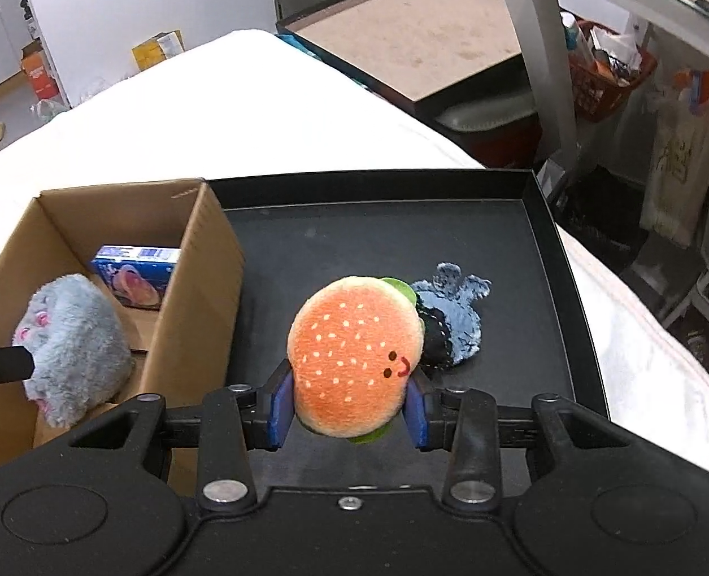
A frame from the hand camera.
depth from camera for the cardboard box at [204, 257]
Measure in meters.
0.219
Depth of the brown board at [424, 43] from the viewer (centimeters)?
52.4
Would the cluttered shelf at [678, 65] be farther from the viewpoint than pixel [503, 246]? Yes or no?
yes
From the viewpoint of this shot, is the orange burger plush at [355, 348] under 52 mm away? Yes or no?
no
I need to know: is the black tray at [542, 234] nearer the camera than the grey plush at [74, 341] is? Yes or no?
no
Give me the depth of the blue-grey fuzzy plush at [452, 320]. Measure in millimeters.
255
